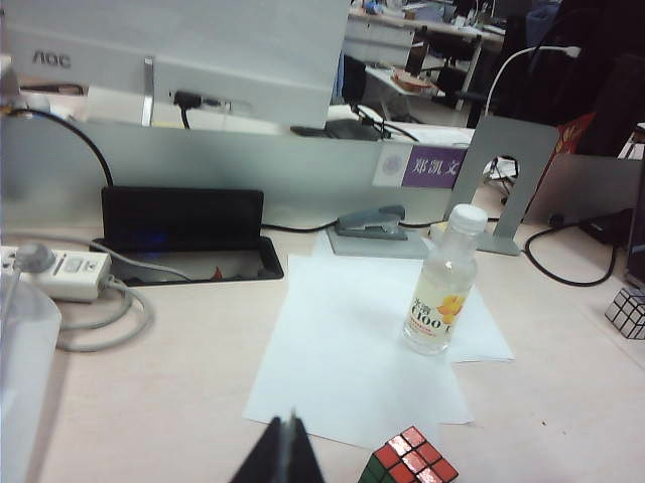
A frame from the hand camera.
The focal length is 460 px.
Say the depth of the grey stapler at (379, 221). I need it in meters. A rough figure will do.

Approximately 0.82 m.

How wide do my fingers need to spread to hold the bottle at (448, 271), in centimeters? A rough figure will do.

Close to 6 cm.

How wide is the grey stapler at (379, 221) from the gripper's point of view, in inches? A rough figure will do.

Something like 2 in.

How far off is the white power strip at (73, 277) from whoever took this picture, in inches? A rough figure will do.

Estimated at 21 in.

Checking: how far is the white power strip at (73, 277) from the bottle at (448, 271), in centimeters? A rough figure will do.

45 cm or so.

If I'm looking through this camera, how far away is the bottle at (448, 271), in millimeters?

Its depth is about 544 mm.

